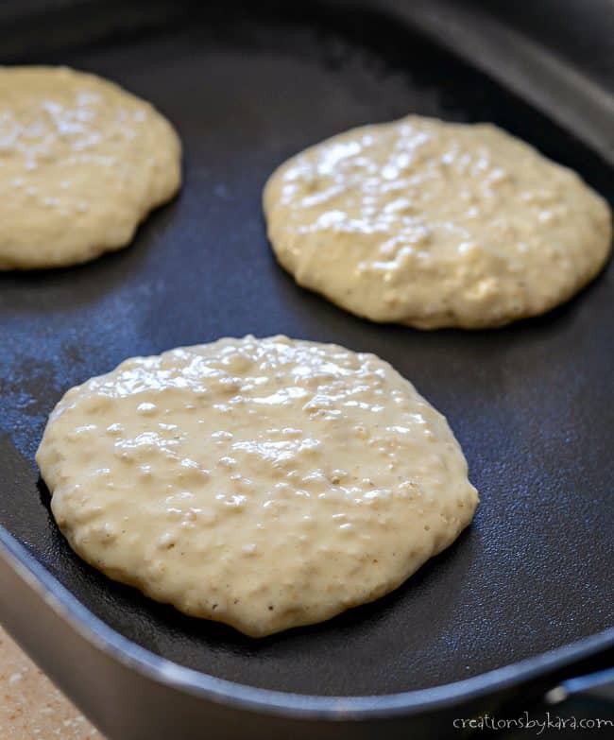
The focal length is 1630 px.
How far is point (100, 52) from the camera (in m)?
0.585
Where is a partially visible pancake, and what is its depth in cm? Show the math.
Pixel: (436, 224)
Edges: (266, 210), (609, 241)
Span in pixels = sqrt((609 - 266)^2 + (241 - 210)^2) = 344 px
Actual span ≈ 10.8 cm
Depth = focal length * actual span / span in pixels = 1630 * 10.8 / 344 = 51.2 cm
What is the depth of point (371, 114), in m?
0.573
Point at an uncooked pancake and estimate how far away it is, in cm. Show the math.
Pixel: (256, 480)
Edges: (41, 469), (475, 491)
Span in pixels = sqrt((475 - 41)^2 + (491 - 469)^2) = 435 px
Actual span ≈ 11.3 cm
Depth = focal length * actual span / span in pixels = 1630 * 11.3 / 435 = 42.3 cm
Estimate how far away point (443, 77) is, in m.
0.581
